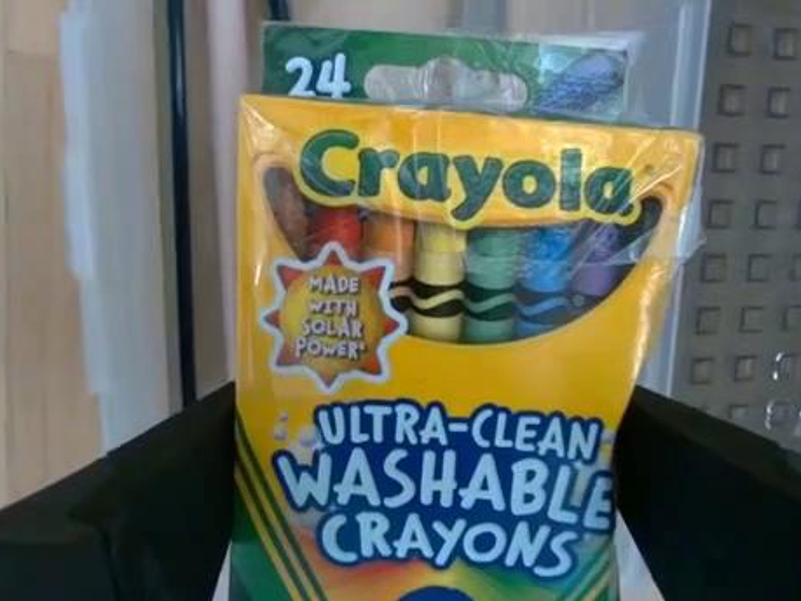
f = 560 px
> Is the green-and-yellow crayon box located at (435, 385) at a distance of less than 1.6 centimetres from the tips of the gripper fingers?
no
